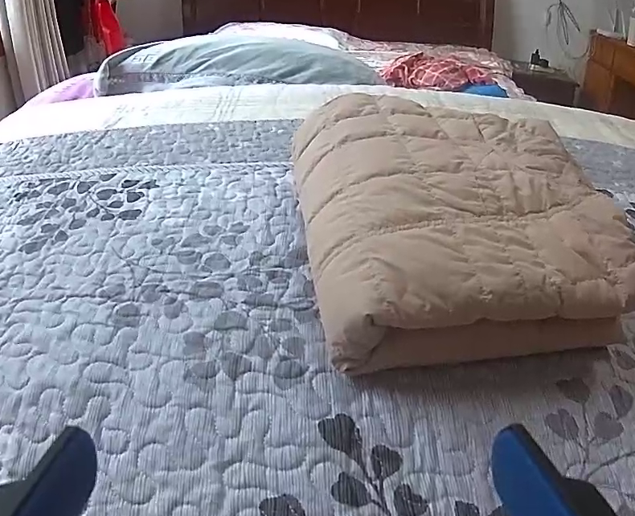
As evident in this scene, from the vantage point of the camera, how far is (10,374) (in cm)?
28.9

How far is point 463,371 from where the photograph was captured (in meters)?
0.306

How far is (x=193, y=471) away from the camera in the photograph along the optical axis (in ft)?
0.804

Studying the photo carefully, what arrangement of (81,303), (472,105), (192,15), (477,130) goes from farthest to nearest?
(192,15) → (472,105) → (477,130) → (81,303)

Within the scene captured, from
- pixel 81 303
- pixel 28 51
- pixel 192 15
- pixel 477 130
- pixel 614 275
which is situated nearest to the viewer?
pixel 614 275

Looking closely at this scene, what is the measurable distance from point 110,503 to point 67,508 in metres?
0.167

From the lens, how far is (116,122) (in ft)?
2.317

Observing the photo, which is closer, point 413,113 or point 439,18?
point 413,113

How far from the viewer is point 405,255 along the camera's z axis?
29.0cm

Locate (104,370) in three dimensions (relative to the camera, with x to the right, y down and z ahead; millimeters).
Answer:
(-141, 73, 299)

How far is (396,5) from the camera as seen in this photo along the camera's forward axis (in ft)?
8.311

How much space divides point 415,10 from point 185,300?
2709 millimetres

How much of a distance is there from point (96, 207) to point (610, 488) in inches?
20.04

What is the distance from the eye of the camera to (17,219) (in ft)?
1.528

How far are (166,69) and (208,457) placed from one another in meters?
1.038

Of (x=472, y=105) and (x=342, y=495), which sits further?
(x=472, y=105)

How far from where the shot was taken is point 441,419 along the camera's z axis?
0.906 feet

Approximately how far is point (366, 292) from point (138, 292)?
0.187m

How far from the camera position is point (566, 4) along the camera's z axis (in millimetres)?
2549

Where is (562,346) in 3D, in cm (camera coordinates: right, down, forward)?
(17.1, 5.8, 30.9)

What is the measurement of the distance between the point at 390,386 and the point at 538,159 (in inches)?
8.97

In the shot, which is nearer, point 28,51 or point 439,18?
point 28,51

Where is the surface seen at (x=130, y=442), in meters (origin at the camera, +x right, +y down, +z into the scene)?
(-0.108, 0.106, 0.258)
